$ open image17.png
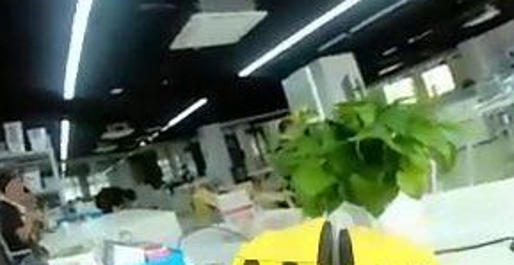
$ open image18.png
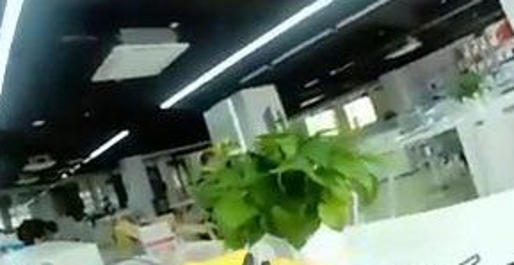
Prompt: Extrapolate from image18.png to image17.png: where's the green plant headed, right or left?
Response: right

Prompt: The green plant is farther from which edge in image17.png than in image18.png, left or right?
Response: left

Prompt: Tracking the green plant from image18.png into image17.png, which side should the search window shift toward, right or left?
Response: right

